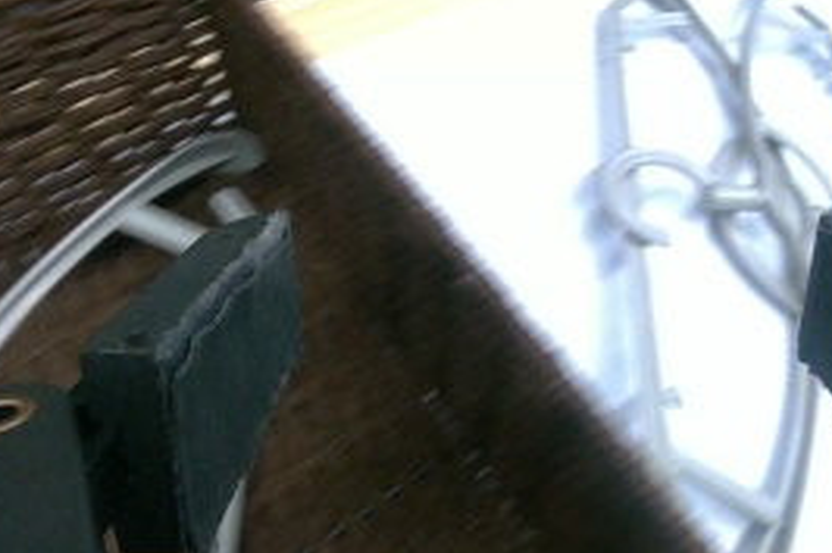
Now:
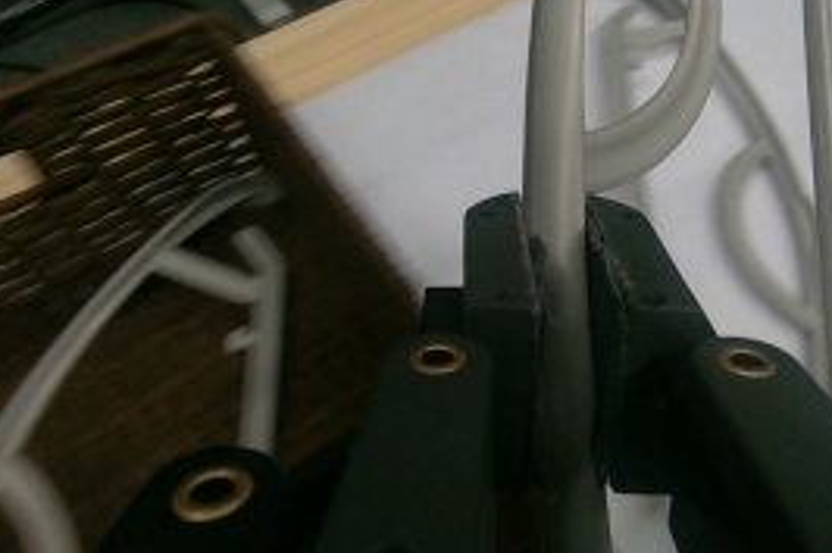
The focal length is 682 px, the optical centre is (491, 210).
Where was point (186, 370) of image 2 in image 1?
hidden
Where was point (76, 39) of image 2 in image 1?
hidden
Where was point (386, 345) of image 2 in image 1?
[376, 319]
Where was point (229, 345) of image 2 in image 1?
hidden
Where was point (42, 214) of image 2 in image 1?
out of view
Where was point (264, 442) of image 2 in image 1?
hidden
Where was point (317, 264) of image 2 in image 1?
[299, 234]
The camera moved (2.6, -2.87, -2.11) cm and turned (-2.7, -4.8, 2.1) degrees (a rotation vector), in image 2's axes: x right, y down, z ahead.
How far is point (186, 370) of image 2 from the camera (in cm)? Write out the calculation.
Match in image 1: hidden, so can't triangulate
Depth ≈ 31.6 cm
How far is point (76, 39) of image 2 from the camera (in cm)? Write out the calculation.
Match in image 1: hidden, so can't triangulate
Depth ≈ 143.7 cm
